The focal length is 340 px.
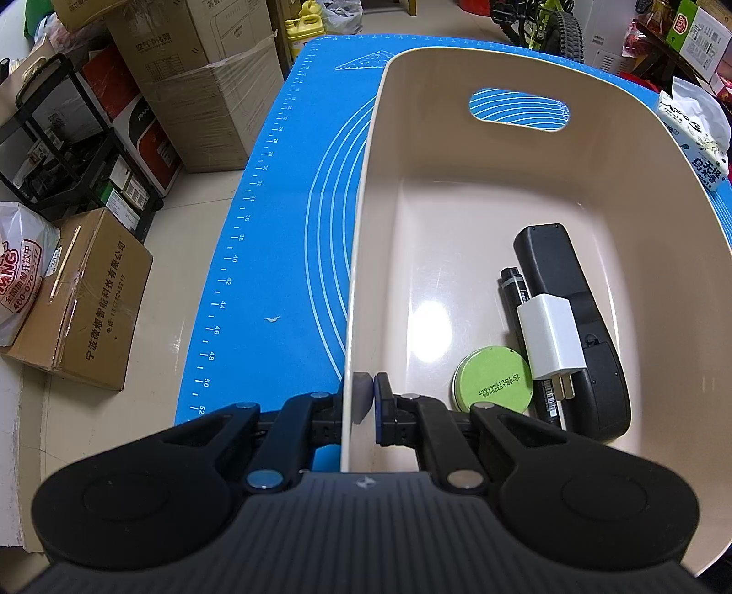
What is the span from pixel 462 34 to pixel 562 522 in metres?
1.904

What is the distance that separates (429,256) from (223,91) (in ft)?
2.496

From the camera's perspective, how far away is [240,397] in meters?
0.213

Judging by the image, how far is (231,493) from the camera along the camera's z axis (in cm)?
5.2

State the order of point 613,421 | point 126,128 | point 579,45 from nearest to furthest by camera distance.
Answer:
1. point 613,421
2. point 579,45
3. point 126,128

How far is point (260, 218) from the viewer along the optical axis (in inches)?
10.68

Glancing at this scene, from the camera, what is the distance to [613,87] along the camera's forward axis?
0.533 feet

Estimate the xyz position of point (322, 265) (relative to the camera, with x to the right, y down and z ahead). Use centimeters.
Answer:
(-3.3, -2.4, 25.0)

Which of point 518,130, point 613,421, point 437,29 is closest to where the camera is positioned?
point 613,421

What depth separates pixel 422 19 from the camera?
4.529 ft

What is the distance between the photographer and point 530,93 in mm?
194

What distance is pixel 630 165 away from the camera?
0.624ft

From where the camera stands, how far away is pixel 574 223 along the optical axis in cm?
25.3

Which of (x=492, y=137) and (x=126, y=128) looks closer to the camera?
(x=492, y=137)

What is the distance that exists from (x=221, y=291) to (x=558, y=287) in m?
0.250

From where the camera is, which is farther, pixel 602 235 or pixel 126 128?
pixel 126 128

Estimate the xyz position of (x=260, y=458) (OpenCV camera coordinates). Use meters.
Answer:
(-0.023, 0.034, 0.065)

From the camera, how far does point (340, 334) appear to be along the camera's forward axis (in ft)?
0.748

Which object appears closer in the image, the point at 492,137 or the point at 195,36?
the point at 492,137

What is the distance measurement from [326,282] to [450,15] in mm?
2048

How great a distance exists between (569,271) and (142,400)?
85.5cm

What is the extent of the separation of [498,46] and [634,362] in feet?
1.581

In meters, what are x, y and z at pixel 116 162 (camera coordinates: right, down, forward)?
(-0.685, -0.371, 0.691)
